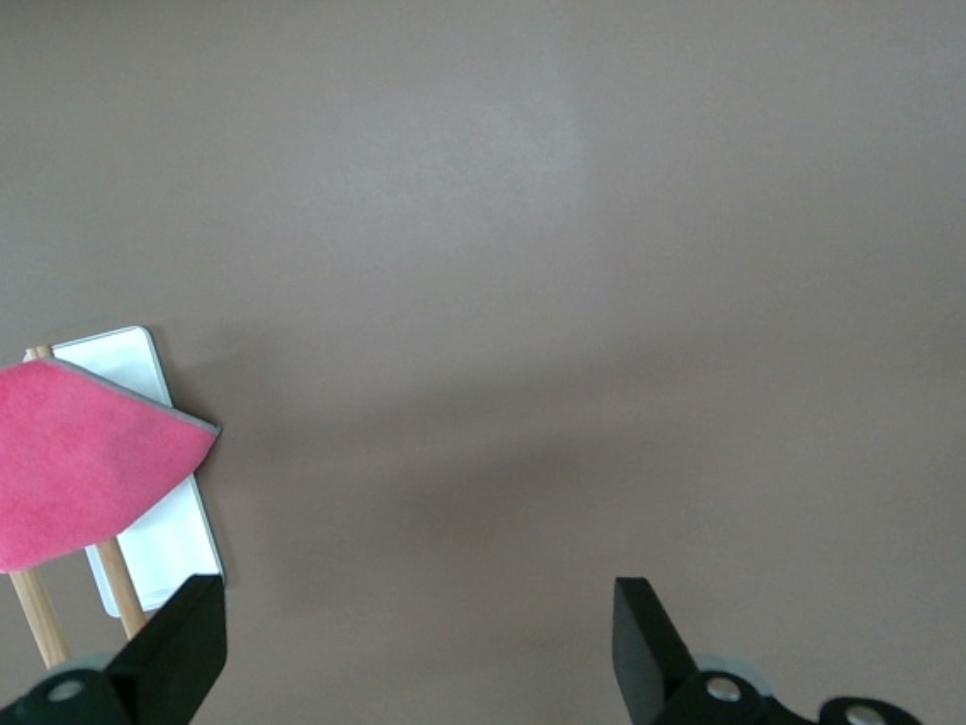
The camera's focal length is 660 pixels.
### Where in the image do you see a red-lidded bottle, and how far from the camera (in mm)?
I can't see the red-lidded bottle here.

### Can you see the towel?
Yes

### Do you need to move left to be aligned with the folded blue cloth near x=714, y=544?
I don't see a folded blue cloth.

